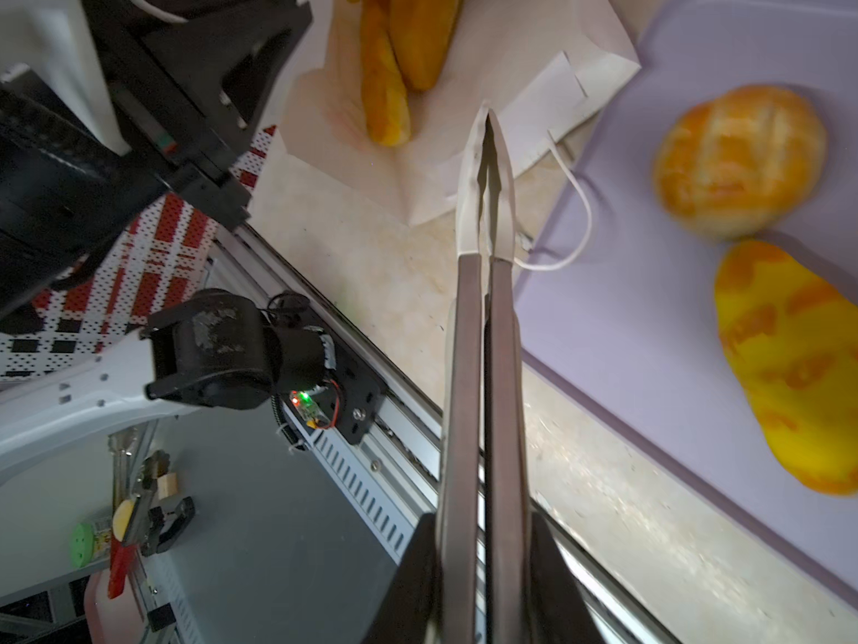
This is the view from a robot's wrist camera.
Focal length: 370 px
If I push the lavender tray at x=625, y=287 from its right side, will it move toward the centre or away from the centre of the photo?
A: toward the centre
B: away from the centre
A: toward the centre
Do you agree or disagree: the gripper isn't to the left of the roll in the wrist camera image.
A: disagree
B: agree
A: disagree
